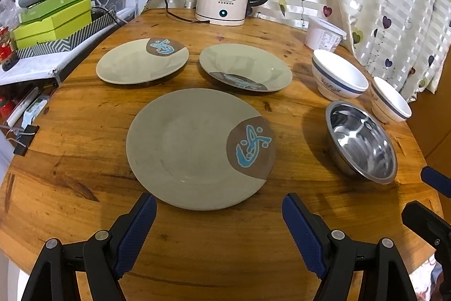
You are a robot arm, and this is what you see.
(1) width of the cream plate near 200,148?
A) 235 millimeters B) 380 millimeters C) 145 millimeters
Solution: C
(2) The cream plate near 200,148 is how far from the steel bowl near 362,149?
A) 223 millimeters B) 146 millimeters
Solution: A
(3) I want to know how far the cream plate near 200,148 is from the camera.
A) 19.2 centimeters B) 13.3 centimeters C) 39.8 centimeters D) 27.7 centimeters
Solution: A
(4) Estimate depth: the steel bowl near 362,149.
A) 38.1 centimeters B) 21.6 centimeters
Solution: B
